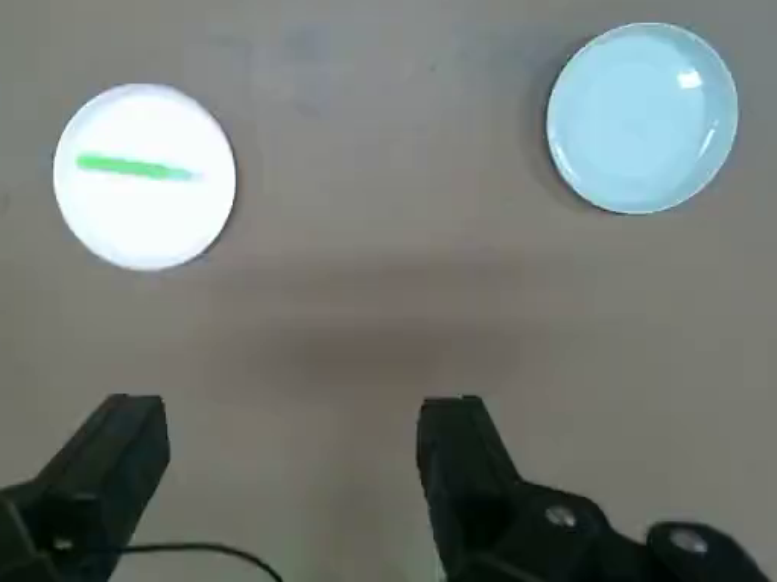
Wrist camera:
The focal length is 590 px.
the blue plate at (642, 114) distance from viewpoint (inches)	22.9
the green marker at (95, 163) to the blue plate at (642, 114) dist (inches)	21.8
